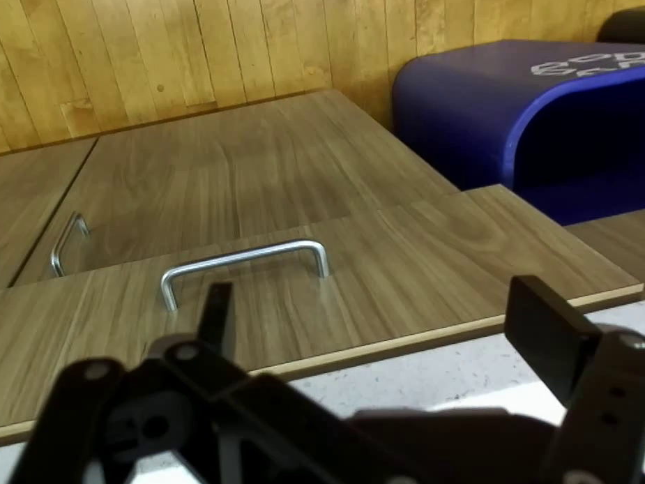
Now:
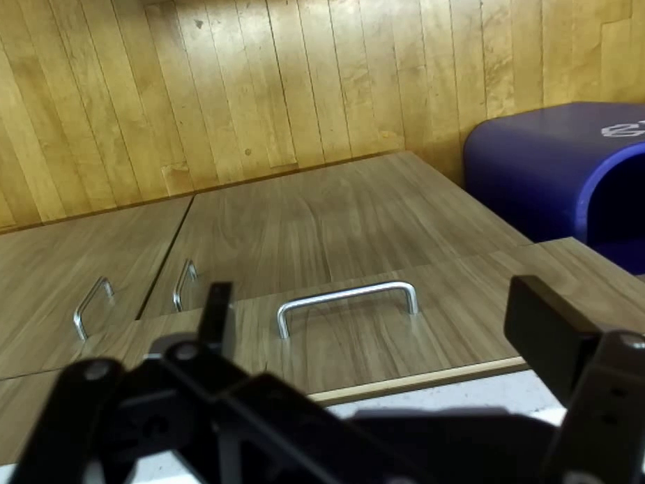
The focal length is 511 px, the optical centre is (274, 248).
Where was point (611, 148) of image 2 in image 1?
[541, 87]
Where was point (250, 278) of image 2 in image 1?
[150, 233]
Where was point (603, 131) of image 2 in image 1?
[533, 69]
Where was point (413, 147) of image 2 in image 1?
[340, 85]
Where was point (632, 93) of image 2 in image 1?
[562, 31]
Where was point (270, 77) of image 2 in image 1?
[181, 1]
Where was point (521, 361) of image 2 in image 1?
[440, 336]
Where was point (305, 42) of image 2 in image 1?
out of view
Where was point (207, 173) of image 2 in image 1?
[114, 112]
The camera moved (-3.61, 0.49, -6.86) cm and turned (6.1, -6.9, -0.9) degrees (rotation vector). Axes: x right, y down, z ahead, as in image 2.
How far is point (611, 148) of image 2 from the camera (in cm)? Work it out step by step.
Same point in image 1: (541, 87)
Lens distortion: small
Corrected for the turn = (541, 87) rotated by (-6.1, 6.9, 0.9) degrees = (618, 140)
Shift in y = 140 - 148 = -8 px, too small to triangulate
Estimated depth ≈ 65.7 cm
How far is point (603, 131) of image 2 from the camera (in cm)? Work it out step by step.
Same point in image 1: (533, 69)
Lens distortion: small
Corrected for the turn = (533, 69) rotated by (-6.1, 6.9, 0.9) degrees = (608, 122)
Shift in y = 122 - 131 = -9 px, too small to triangulate
Estimated depth ≈ 76.4 cm
